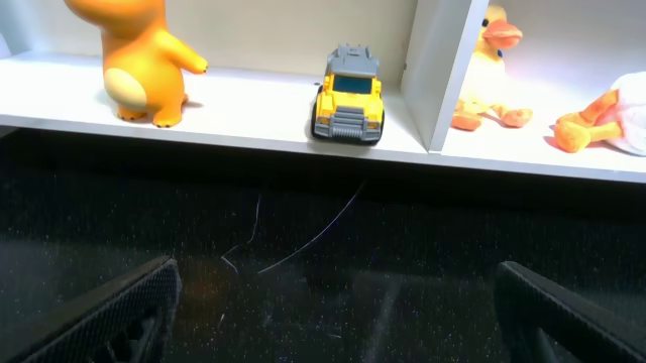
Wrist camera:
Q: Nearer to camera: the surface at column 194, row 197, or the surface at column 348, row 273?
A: The surface at column 348, row 273, by the look of it.
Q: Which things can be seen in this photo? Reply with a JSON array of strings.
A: ["orange toy figure", "toy vehicle", "plush toy with an orange beak", "white plush toy with orange feet", "white shelf", "dark speckled surface", "gripper fingers"]
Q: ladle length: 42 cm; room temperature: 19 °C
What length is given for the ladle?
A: The ladle's length is given as 42 cm.
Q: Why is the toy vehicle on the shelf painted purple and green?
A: It isn't; it's yellow and grey.
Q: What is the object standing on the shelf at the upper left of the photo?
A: It is an orange toy figure with a pale yellow belly.
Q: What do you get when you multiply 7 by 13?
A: Ninety-one (91).
